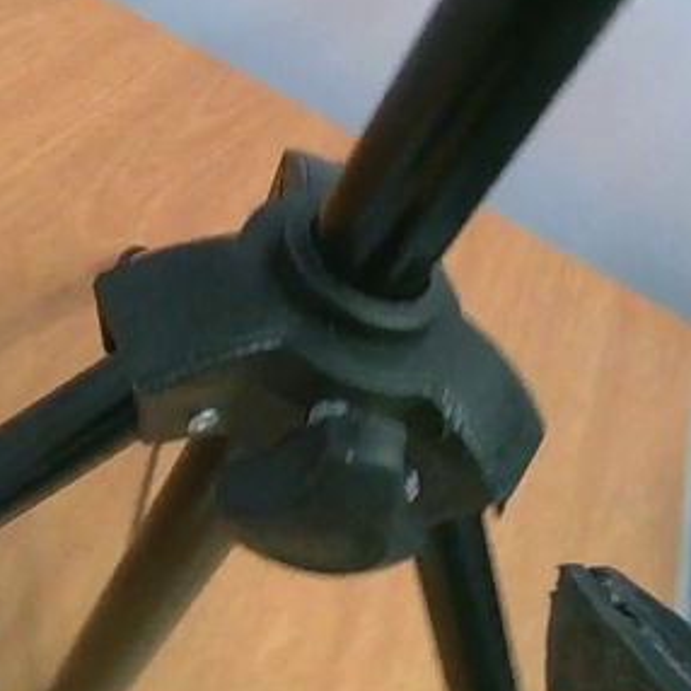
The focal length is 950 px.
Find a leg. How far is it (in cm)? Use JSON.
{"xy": [179, 547], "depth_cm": 18.3}
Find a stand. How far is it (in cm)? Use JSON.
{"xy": [356, 426], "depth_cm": 11.3}
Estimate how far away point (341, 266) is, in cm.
12.9
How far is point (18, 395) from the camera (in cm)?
39.6
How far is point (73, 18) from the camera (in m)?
0.619
